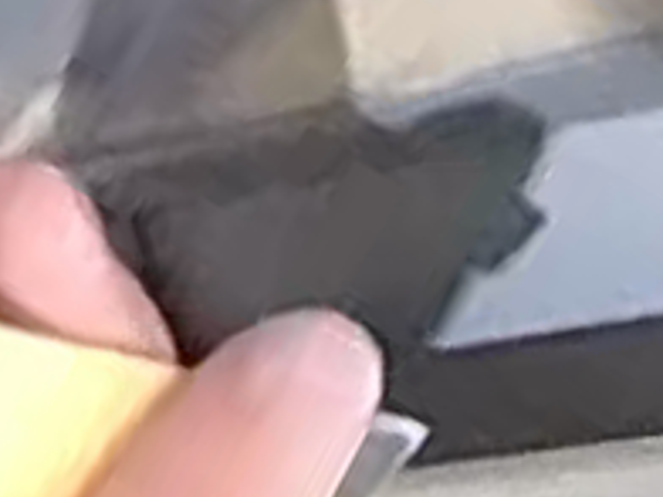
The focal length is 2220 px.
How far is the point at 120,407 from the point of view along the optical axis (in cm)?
21.6

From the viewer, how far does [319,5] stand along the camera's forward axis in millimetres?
305

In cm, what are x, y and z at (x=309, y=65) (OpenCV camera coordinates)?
(-0.3, -2.5, 30.3)

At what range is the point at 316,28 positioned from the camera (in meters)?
0.304

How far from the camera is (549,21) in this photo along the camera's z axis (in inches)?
11.34

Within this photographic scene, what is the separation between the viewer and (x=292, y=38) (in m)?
0.305

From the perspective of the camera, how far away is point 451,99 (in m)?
0.296

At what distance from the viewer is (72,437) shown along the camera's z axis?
0.702ft

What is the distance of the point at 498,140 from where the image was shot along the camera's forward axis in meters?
0.310

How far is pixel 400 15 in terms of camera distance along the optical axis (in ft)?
0.978

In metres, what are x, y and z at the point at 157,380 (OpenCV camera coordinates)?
(-0.017, 0.013, 0.217)
